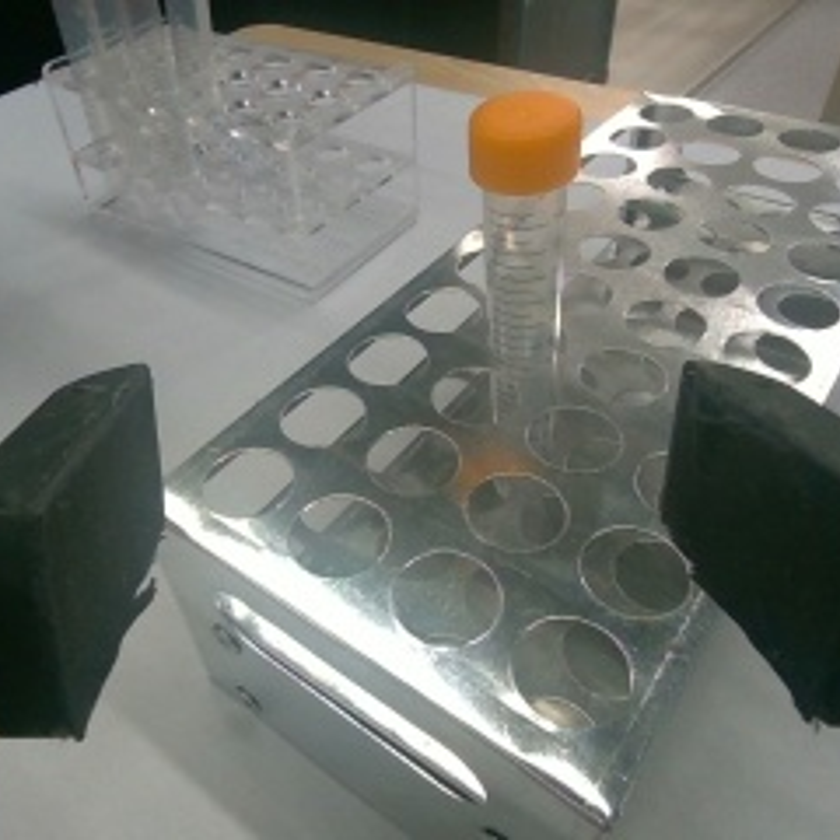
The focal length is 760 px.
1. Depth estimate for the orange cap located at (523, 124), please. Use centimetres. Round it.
14
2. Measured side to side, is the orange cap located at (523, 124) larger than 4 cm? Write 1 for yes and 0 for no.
0
